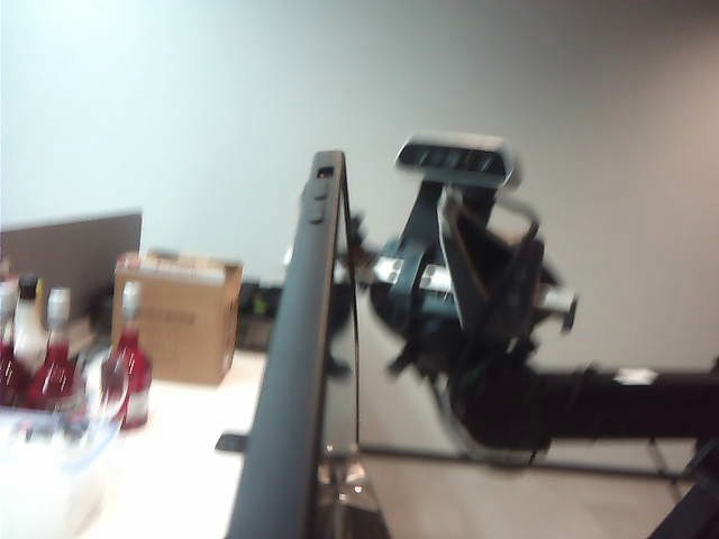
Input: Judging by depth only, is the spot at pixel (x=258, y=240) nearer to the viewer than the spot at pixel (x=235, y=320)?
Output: no
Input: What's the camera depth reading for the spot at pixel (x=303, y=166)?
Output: 172 centimeters
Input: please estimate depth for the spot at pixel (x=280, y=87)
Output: 167 centimeters
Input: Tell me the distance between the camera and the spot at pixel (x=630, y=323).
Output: 189 centimeters
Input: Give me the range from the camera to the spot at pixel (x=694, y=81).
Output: 173 centimeters
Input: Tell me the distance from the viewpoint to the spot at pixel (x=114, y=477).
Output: 83 centimeters
